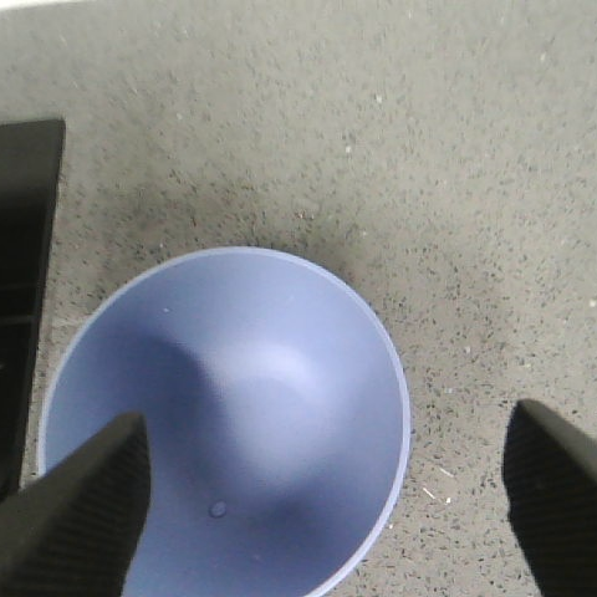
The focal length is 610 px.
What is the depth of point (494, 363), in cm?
31.6
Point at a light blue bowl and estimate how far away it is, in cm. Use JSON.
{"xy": [258, 366], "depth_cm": 31.2}
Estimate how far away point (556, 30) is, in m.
0.398
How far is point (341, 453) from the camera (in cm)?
28.5
